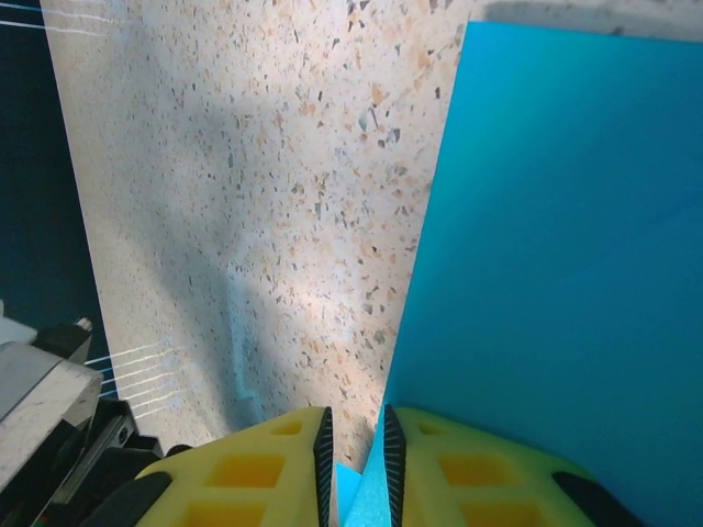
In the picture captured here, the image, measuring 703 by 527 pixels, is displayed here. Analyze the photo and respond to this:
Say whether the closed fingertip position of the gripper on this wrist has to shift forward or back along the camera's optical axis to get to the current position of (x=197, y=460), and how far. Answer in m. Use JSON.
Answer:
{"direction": "back", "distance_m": 0.027}

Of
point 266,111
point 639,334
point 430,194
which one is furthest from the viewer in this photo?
point 266,111

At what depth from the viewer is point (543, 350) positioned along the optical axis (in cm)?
6.4

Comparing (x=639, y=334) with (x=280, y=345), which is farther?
(x=280, y=345)

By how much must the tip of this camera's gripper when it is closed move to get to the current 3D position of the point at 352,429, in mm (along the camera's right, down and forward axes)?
(-2, 10, 25)

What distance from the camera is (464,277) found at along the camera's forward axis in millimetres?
72

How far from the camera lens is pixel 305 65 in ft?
0.339

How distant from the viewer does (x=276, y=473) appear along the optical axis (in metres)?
0.067

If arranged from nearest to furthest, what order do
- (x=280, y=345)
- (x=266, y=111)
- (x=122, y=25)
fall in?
(x=266, y=111)
(x=280, y=345)
(x=122, y=25)

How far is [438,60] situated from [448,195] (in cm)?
2.4

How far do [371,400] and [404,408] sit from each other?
0.023 metres

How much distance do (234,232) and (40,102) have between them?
509 millimetres

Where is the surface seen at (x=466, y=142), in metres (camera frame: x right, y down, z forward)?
(0.018, -0.020, 0.067)

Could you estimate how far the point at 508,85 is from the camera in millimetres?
60

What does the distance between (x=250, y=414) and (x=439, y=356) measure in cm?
12.4

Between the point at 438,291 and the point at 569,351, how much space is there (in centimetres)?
2.4

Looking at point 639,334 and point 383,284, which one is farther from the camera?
point 383,284

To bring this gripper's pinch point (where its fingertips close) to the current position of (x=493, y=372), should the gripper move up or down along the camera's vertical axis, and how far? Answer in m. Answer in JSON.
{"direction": "up", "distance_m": 0.017}

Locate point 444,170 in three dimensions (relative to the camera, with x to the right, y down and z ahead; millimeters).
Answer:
(15, -16, 72)

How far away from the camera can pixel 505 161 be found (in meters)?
0.062

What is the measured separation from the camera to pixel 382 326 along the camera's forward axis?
0.099 m

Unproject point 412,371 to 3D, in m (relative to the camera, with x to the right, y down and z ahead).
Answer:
(0.012, 0.021, 0.087)

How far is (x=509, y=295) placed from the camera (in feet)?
0.218

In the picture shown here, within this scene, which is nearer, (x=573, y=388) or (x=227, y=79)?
(x=573, y=388)

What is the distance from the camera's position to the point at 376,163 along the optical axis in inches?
3.55

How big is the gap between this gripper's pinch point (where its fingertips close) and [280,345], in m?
0.057

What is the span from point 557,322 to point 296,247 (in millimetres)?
78
